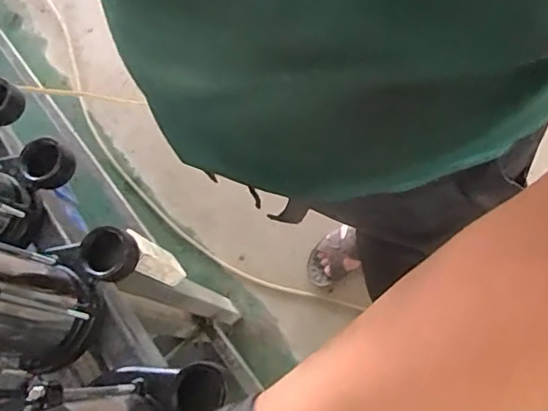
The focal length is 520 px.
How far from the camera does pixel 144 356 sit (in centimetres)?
57.5

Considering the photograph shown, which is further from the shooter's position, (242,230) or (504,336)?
(242,230)

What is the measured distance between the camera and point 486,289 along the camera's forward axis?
253 mm

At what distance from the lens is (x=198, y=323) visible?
1.18 meters

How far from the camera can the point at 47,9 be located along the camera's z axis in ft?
6.04

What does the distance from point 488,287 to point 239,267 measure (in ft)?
3.87

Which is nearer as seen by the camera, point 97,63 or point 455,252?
point 455,252

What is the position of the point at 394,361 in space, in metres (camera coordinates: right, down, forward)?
(0.064, 0.080, 0.278)

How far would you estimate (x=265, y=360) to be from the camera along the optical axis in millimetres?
1329

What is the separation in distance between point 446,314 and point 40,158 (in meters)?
0.53

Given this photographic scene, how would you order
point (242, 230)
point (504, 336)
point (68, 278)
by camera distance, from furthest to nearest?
point (242, 230) → point (68, 278) → point (504, 336)

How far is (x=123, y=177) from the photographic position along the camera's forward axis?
5.093ft

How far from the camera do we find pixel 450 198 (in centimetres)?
49.4

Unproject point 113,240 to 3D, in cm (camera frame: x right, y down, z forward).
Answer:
(-17.8, 3.7, 60.2)

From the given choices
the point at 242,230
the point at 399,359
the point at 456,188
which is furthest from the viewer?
the point at 242,230

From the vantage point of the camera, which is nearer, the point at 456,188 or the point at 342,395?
the point at 342,395

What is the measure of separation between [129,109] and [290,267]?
0.74 metres

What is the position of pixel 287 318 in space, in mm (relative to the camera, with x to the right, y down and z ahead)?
(37, 273, 1311)

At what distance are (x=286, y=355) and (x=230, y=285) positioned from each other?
0.736 ft

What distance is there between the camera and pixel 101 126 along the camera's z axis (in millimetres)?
1621

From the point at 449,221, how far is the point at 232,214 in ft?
3.41

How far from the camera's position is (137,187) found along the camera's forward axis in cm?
154.0

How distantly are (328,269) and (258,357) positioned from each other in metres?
0.28
